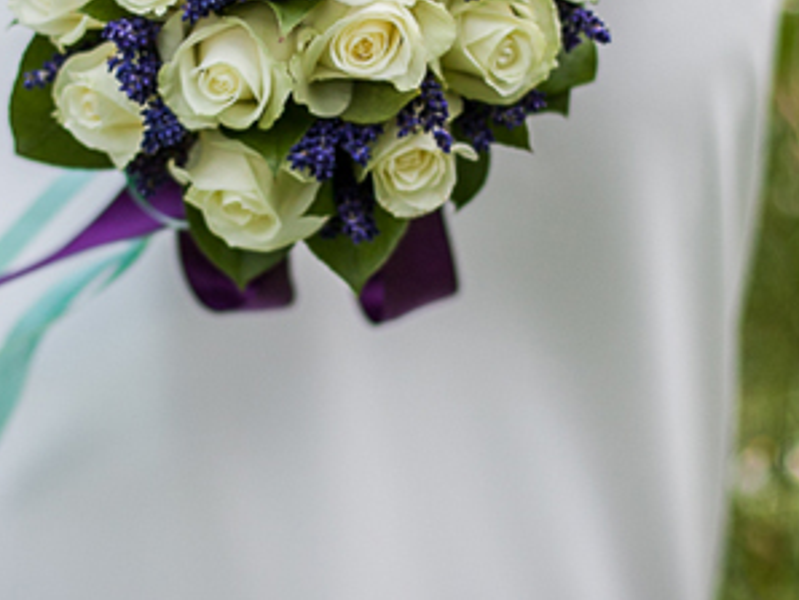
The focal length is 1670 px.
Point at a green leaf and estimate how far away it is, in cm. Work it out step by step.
Pixel: (44, 119)
Endpoints: (22, 54), (68, 167)
Span in pixels = sqrt((68 - 22)^2 + (167 - 54)^2) = 122 px
Physical span: about 4.7 cm
Depth = focal length * physical span / span in pixels = 1670 * 4.7 / 122 = 64.3 cm
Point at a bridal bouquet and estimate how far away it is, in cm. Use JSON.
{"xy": [248, 12], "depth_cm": 58.1}
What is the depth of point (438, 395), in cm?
82.8
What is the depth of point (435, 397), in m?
0.828
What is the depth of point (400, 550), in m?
0.825
